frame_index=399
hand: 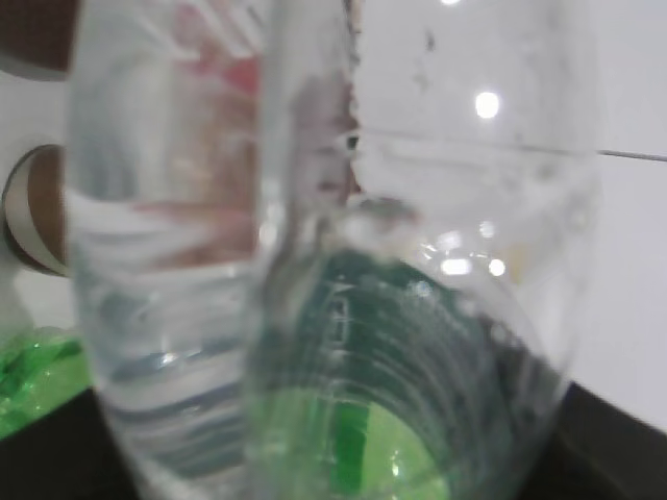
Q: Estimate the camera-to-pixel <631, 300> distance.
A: Approx. 43cm.
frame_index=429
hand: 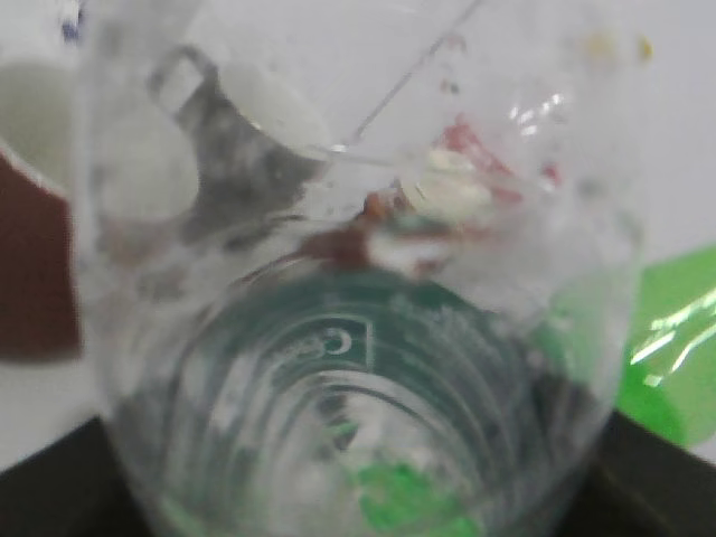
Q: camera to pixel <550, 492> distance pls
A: Approx. 7cm.
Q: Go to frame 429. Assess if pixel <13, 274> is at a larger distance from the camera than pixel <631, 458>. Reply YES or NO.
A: YES.
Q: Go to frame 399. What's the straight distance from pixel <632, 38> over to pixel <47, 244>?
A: Approx. 47cm.
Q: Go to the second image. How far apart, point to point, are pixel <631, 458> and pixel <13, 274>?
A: Approx. 18cm.
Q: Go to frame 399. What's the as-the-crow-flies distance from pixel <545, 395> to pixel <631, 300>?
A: Approx. 41cm.
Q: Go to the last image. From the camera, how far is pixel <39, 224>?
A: Approx. 17cm.
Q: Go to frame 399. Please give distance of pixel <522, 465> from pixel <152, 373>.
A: Approx. 6cm.
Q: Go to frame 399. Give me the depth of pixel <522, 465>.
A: Approx. 7cm.
